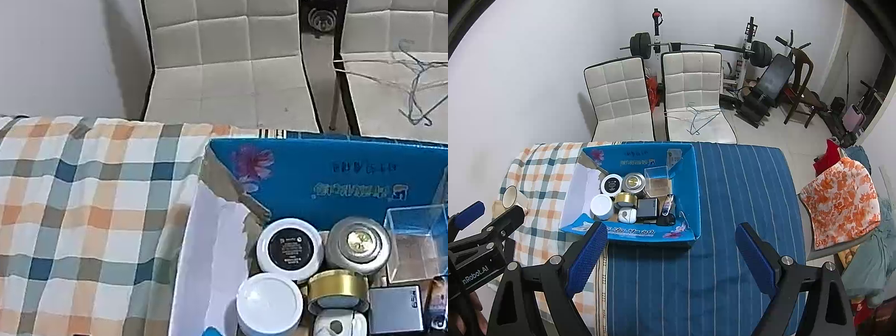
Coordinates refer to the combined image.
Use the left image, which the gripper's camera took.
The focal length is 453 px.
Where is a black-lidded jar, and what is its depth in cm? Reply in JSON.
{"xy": [290, 244], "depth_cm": 49.5}
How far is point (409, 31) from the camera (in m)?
1.145
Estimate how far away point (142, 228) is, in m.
0.542
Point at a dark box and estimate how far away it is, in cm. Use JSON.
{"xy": [395, 309], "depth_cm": 45.3}
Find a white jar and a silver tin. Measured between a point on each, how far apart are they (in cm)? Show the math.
White jar: pixel (270, 307), depth ~ 44.6 cm
Silver tin: pixel (358, 243), depth ~ 47.0 cm
Gap across the image ~ 11.2 cm
Depth gap = 47.0 - 44.6 = 2.4 cm
Total distance = sqrt(gap across the image**2 + depth gap**2) = sqrt(11.2**2 + 2.4**2) = 11.5 cm
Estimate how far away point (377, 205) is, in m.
0.514
